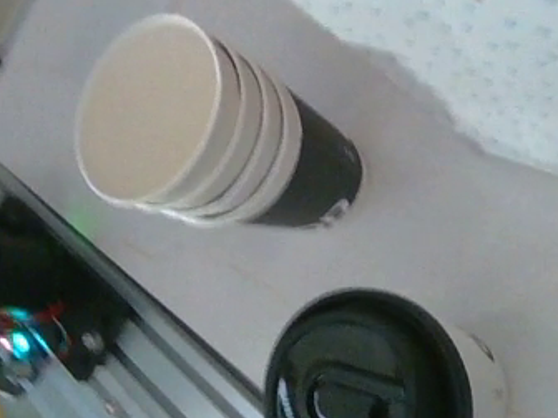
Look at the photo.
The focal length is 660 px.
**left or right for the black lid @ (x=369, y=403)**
Pretty sure it's right.

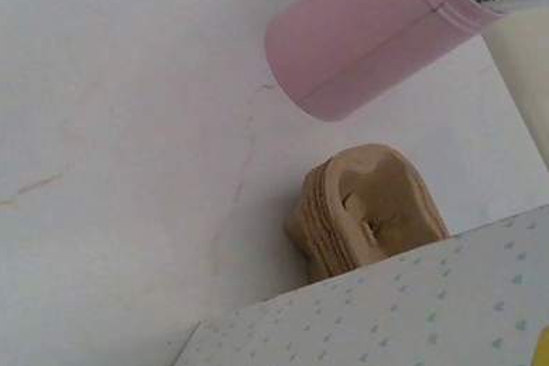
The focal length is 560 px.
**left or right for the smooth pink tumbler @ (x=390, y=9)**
Pretty sure it's right.

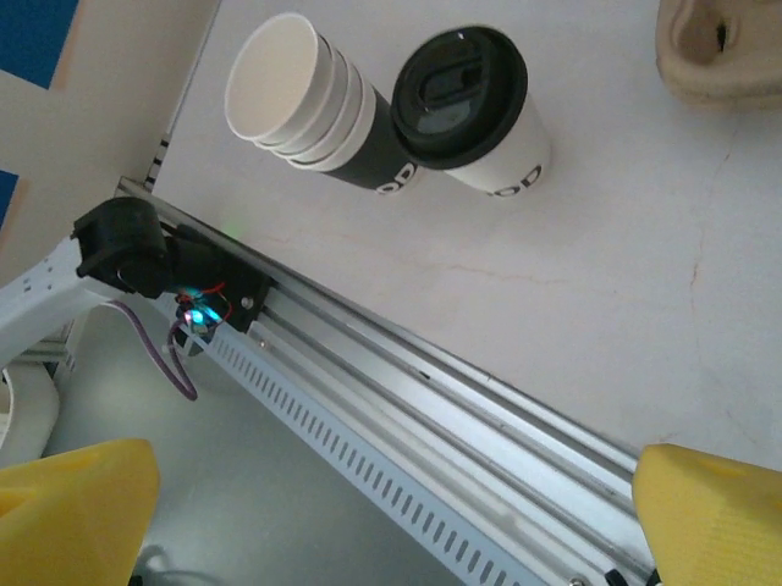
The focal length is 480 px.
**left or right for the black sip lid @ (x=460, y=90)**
Pretty sure it's right.

